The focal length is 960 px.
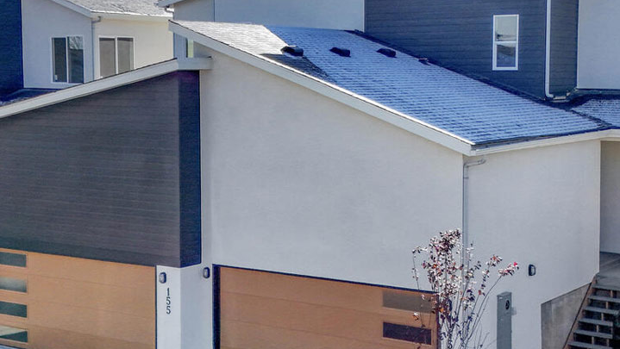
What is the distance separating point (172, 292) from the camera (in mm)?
15676

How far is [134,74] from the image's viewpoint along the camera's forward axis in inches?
611

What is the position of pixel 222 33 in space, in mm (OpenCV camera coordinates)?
(-1483, -2389, 16265)

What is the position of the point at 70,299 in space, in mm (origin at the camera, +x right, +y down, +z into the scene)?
(-4179, 2179, 17085)

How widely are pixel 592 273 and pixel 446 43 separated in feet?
18.7

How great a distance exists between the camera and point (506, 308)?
1406 cm

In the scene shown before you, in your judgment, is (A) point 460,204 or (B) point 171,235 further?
(B) point 171,235

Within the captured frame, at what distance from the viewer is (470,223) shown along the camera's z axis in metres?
13.3

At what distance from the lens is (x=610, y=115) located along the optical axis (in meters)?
17.7

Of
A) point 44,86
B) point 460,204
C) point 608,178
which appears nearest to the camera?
point 460,204

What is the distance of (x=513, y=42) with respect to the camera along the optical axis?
62.0 feet

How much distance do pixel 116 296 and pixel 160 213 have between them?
71.6 inches

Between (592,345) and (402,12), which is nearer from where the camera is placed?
(592,345)

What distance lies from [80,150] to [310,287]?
482 centimetres

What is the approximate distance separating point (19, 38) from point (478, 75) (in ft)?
46.3

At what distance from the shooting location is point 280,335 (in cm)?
1537

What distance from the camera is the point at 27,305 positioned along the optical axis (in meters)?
17.7

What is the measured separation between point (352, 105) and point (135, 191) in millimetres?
4303

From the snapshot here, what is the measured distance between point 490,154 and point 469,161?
1.90 ft

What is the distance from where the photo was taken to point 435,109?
14859 mm

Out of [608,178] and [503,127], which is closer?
[503,127]

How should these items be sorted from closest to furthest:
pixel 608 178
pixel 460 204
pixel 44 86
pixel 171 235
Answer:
pixel 460 204 → pixel 171 235 → pixel 608 178 → pixel 44 86

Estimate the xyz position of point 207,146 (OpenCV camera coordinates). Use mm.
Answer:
(-1669, -466, 15768)
